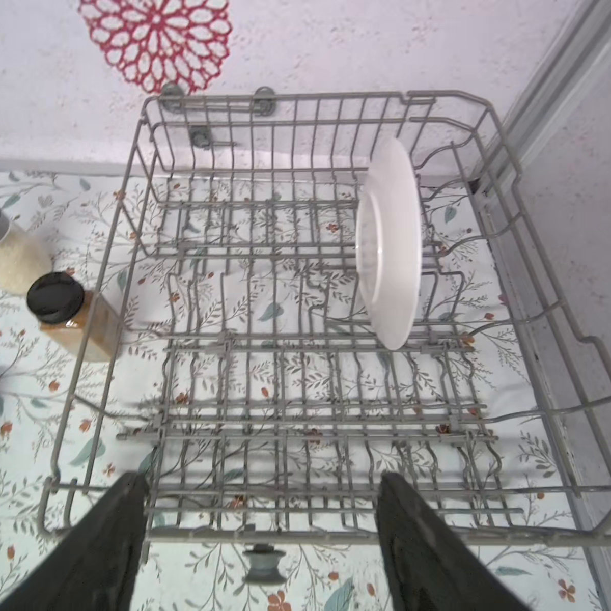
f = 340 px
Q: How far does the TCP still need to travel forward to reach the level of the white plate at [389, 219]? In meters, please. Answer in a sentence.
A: Along the gripper's pointing direction, the white plate at [389, 219] lies ahead of the fingertips by 0.205 m.
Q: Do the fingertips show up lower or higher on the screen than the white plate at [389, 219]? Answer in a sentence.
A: In the picture, the fingertips appear lower than the white plate at [389, 219].
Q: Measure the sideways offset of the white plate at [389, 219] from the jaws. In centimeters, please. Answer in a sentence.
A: Compared with the fingertips, the white plate at [389, 219] sits off to the side by 10.5 cm to the right.
